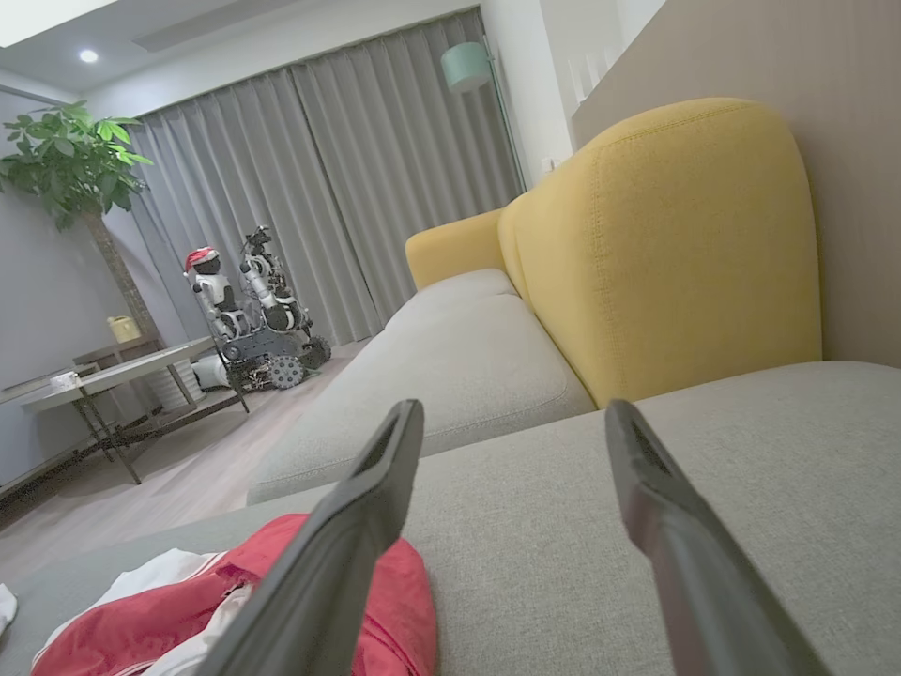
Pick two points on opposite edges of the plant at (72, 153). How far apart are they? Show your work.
Physical span: about 63.9 cm
Edge pixels: (46, 212), (90, 116)
Span in pixels = sqrt((90 - 46)^2 + (212 - 116)^2) = 106 px
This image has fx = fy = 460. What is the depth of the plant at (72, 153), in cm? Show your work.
Depth = focal length * physical span / span in pixels = 460 * 63.9 / 106 = 277.3 cm
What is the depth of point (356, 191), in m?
3.497
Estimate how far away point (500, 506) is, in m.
0.377
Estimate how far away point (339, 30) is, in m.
3.170
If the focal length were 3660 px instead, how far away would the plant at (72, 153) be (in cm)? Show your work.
Depth = focal length * physical span / span in pixels = 3660 * 63.9 / 106 = 2206.4 cm
